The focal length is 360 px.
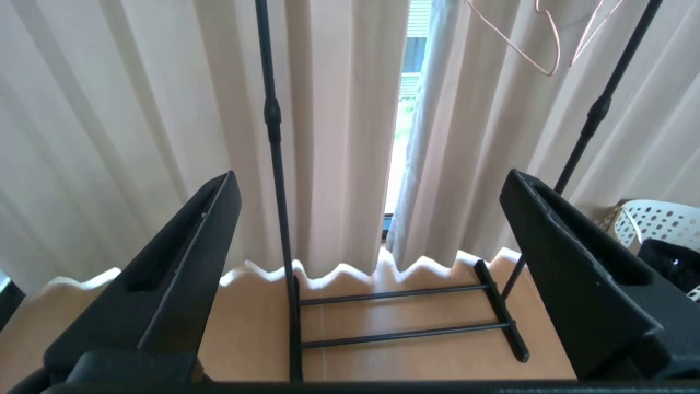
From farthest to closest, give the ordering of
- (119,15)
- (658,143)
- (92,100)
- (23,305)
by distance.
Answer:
(23,305), (658,143), (92,100), (119,15)

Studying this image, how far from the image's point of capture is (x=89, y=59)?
842 mm

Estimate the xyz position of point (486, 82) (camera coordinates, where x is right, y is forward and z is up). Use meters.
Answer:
(0.365, 0.942, 0.300)

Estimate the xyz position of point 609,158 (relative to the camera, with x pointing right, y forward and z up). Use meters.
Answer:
(0.877, 1.190, 0.129)

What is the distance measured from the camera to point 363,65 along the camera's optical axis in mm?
913

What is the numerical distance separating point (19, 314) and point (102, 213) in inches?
22.86

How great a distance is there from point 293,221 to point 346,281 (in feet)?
1.164

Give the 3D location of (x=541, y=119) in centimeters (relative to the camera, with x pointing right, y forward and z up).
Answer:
(55.9, 102.7, 22.1)

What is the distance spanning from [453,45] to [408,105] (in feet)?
0.675

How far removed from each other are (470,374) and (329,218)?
0.681 meters

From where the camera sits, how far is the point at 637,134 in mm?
1118

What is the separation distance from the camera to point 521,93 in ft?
3.339

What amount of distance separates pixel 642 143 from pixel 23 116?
1.780 meters

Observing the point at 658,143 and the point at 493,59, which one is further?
the point at 658,143

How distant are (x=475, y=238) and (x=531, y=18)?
82.0cm

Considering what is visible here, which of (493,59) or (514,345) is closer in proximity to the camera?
(493,59)

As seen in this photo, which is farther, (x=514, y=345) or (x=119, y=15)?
(x=514, y=345)

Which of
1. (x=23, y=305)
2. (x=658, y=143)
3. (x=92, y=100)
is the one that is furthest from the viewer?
(x=23, y=305)

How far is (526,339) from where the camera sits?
1238 millimetres

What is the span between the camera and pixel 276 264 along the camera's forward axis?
1.385 metres

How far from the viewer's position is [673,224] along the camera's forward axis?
1.343 meters

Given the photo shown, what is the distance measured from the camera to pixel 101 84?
884mm

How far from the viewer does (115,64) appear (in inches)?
33.66
